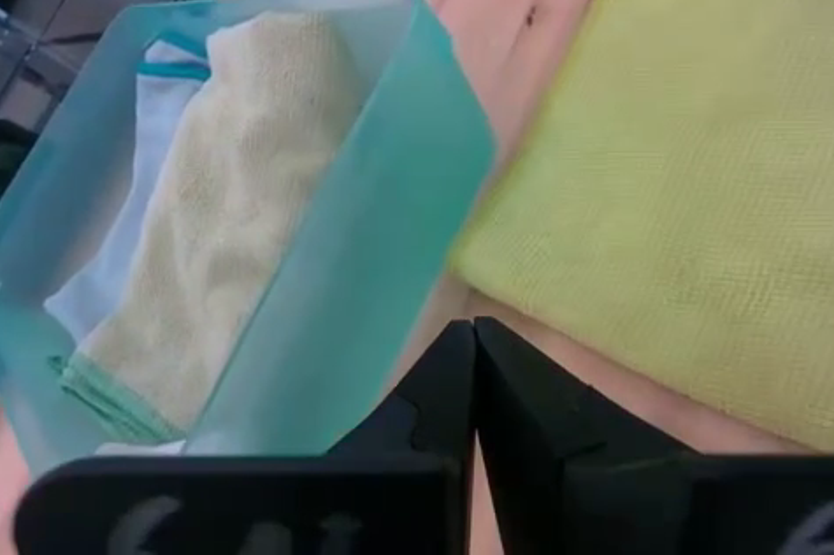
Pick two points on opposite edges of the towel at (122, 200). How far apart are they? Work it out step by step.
True span ≈ 16.0 cm
Opposite edges: (69, 333), (184, 47)
Span in pixels = √((184 - 69)² + (333 - 47)²) = 308 px
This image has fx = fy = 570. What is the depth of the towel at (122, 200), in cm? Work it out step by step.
Depth = focal length × true span / span in pixels = 570 × 16.0 / 308 = 29.6 cm
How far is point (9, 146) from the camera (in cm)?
234.3
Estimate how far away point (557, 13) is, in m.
0.222
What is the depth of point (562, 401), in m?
0.070
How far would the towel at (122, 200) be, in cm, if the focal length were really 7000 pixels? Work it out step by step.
Depth = focal length × true span / span in pixels = 7000 × 16.0 / 308 = 363.6 cm
